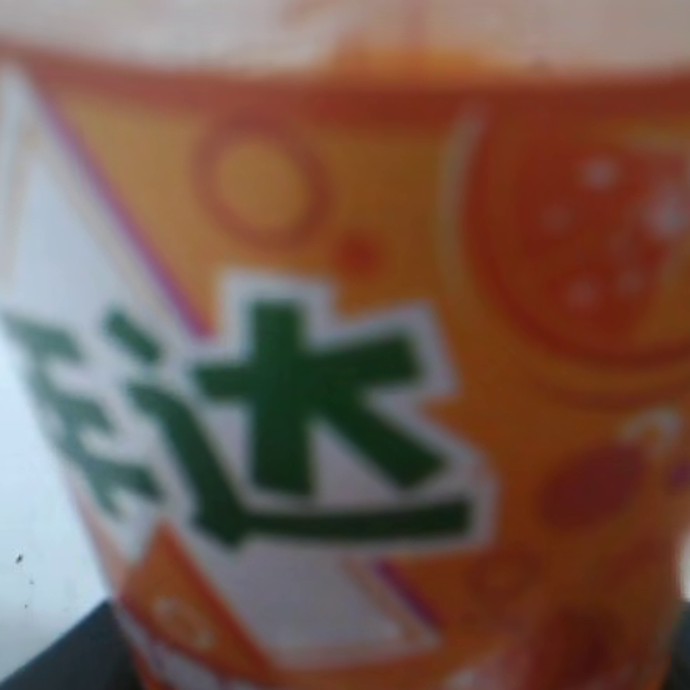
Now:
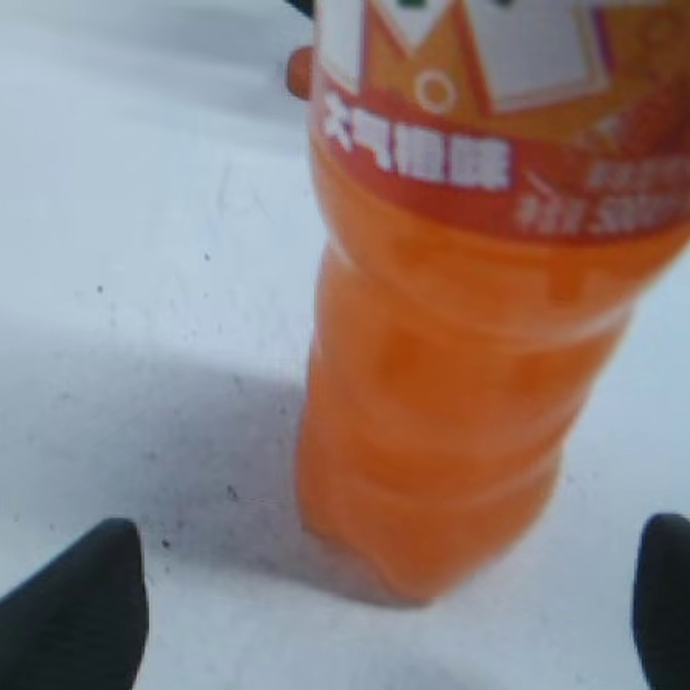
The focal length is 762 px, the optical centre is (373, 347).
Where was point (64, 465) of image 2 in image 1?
out of view
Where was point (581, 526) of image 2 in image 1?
out of view
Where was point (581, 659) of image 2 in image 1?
out of view
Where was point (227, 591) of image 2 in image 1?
out of view
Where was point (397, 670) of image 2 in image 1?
out of view
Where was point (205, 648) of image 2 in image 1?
out of view
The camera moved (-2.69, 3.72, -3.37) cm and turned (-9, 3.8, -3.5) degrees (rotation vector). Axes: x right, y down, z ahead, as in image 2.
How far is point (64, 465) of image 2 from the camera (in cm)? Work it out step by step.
Match in image 1: out of view, so can't triangulate
Estimated depth ≈ 18.3 cm
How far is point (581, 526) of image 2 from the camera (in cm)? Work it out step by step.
Match in image 1: out of view, so can't triangulate
Estimated depth ≈ 18.8 cm
